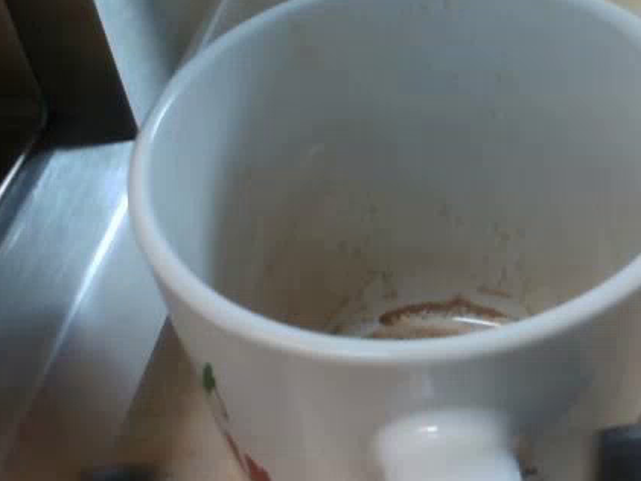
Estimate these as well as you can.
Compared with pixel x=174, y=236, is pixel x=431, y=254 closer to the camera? Nope
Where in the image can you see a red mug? I don't see any red mug in this image.
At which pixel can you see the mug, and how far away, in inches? x=425, y=198, 7.4 inches
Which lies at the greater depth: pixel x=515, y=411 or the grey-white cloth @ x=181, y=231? There isn't a grey-white cloth in this view.
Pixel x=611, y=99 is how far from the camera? 5.9 inches
